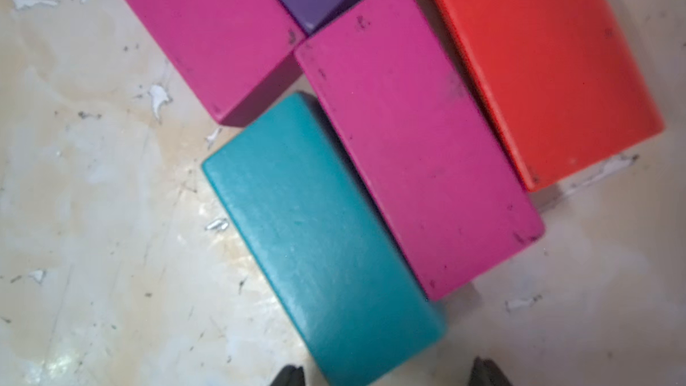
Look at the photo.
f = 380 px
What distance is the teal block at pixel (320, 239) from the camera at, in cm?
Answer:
Looks like 8.6 cm.
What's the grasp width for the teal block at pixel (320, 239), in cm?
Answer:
Around 2.9 cm, I'd say.
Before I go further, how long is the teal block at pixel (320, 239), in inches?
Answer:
Estimated 2.3 in.
